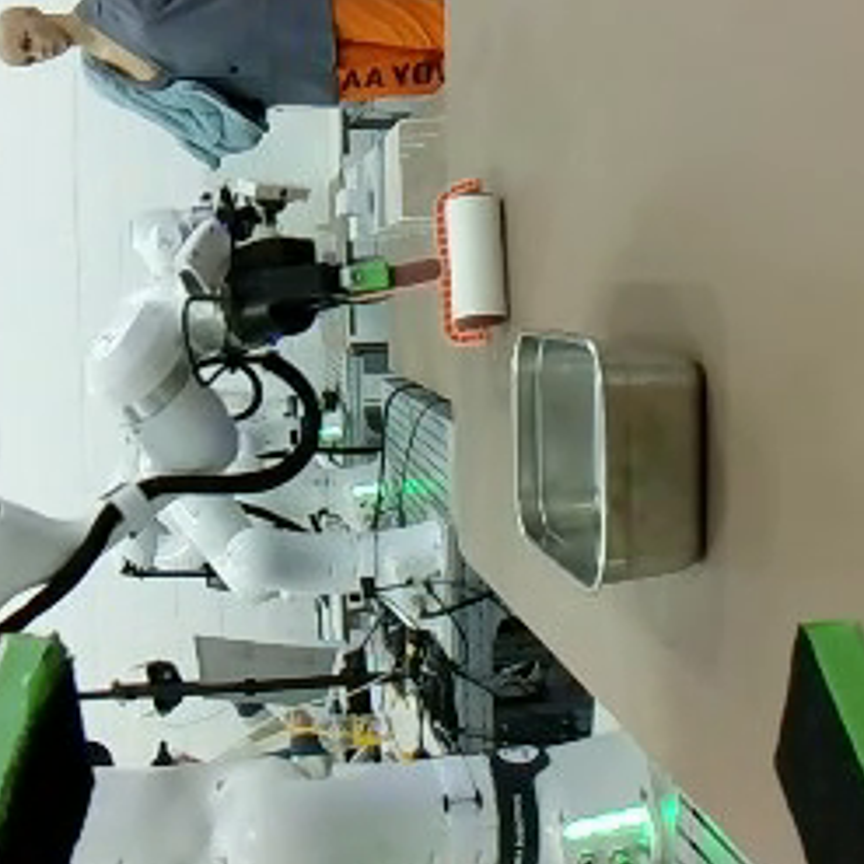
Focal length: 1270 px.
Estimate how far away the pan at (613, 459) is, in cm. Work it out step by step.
Real size ≈ 11.6 cm
Edges: (610, 341), (610, 582)
Size in the image = 582 − 341 = 241 px
Distance = focal length × real size / size in the image = 1270 × 11.6 / 241 = 61.1 cm
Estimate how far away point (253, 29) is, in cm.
339.8
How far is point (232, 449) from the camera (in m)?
1.204
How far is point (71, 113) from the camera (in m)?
4.248
